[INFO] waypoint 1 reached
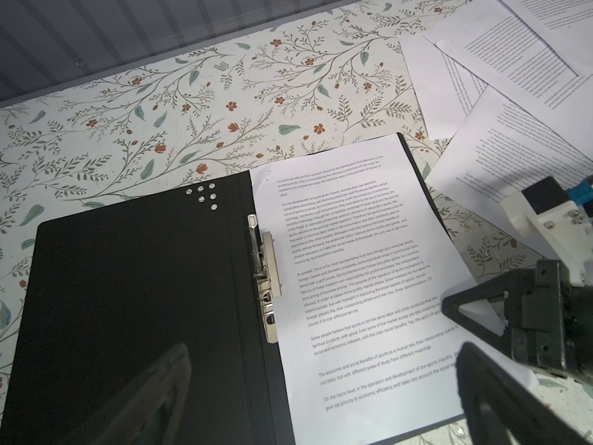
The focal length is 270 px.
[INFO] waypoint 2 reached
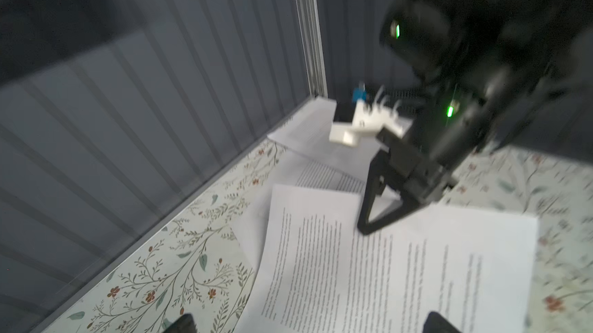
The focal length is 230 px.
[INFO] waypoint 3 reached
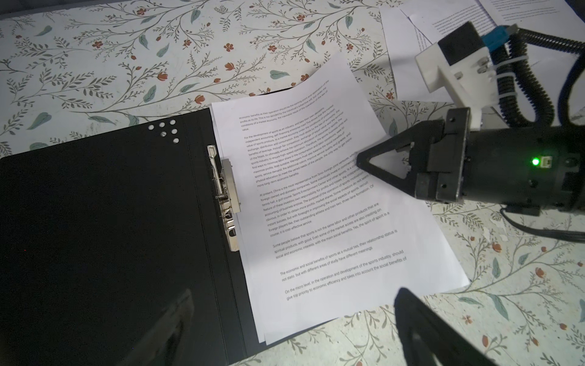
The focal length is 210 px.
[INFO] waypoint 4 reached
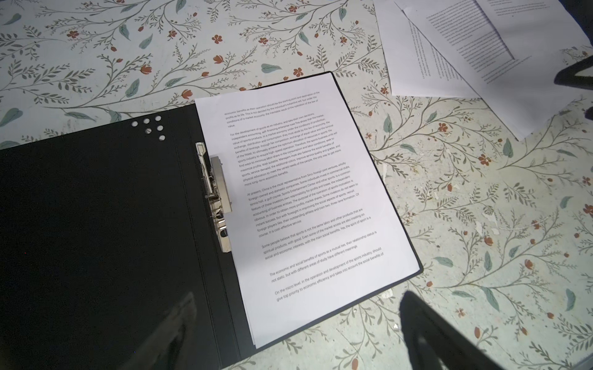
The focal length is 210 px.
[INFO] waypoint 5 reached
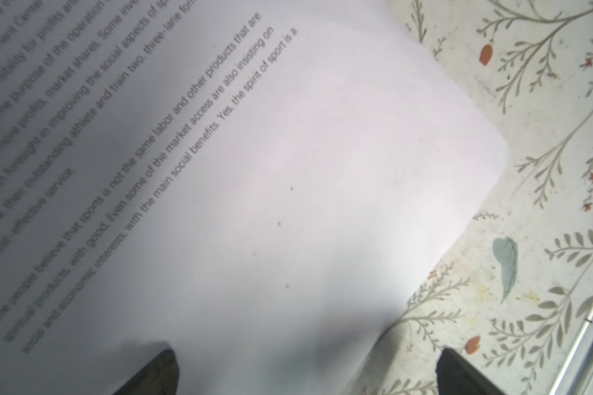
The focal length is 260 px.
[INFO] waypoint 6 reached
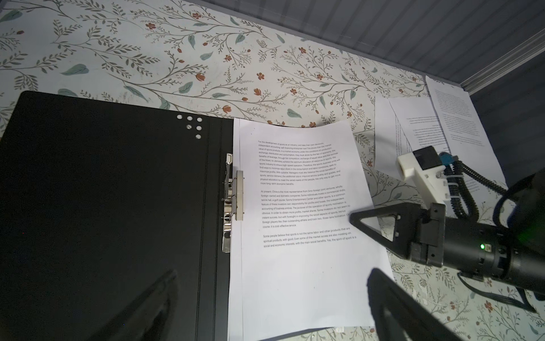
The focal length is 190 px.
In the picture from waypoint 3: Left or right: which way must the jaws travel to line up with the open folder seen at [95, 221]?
My answer: left.
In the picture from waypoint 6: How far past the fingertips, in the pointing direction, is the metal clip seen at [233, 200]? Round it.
17 cm more.
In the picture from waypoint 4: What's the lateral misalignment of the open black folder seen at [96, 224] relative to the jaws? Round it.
It comes to 23 cm to the left.
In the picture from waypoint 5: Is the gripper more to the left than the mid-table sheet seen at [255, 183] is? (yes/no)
no
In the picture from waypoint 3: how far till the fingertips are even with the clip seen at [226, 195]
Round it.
It's 17 cm.
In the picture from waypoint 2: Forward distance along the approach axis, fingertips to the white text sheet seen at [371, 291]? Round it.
13 cm more.
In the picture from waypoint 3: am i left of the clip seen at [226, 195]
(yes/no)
no
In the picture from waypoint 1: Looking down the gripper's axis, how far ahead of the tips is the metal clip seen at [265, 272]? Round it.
Something like 18 cm.
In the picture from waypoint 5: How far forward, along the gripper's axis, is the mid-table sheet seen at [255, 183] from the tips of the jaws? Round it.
Looks like 3 cm.
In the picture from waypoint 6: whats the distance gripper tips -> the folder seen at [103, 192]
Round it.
26 cm in a straight line.
